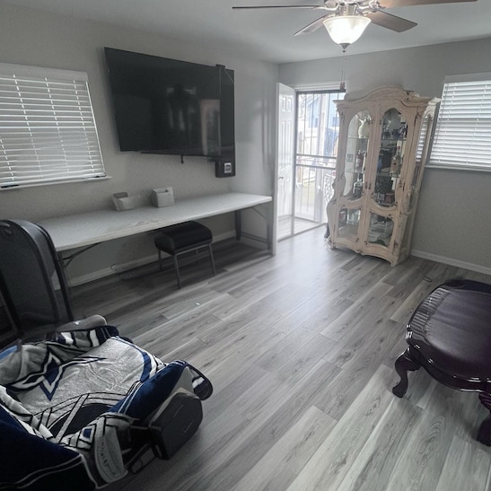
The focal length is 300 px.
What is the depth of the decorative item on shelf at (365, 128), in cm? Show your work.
Opposite edges: (365, 116), (363, 139)
True size ≈ 26.6 cm
Size in the image = √((365 - 363)² + (139 - 116)²) = 23 px
Depth = focal length × true size / size in the image = 300 × 26.6 / 23 = 347.0 cm
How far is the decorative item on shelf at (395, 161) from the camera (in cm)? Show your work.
Opposite edges: (397, 146), (392, 176)
True size ≈ 34.2 cm
Size in the image = √((397 - 392)² + (176 - 146)²) = 30 px
Depth = focal length × true size / size in the image = 300 × 34.2 / 30 = 342.0 cm
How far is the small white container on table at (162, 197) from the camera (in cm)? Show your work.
Opposite edges: (150, 197), (174, 198)
True size ≈ 25.0 cm
Size in the image = √((174 - 150)² + (198 - 197)²) = 24 px
Depth = focal length × true size / size in the image = 300 × 25.0 / 24 = 312.5 cm
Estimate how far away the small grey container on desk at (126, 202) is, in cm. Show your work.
Opposite edges: (112, 201), (138, 201)
True size ≈ 25.3 cm
Size in the image = 138 - 112 = 26 px
Depth = focal length × true size / size in the image = 300 × 25.3 / 26 = 291.9 cm
